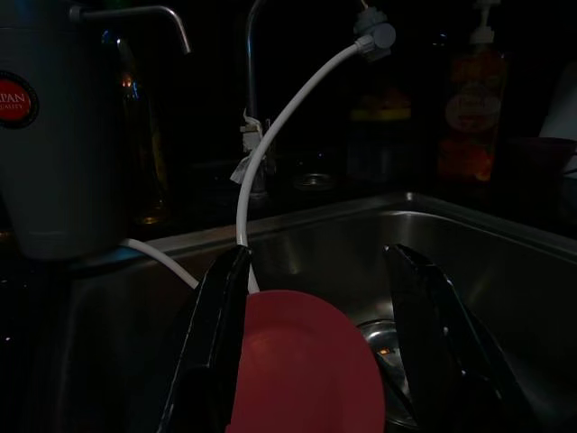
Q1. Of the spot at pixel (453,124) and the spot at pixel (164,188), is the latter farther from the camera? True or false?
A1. False

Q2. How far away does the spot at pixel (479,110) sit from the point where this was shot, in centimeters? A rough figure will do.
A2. 57

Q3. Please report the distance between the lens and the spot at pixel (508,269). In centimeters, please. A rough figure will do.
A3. 47

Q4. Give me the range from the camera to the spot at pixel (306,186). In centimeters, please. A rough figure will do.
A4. 58

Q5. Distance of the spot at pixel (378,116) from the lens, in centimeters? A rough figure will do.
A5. 58

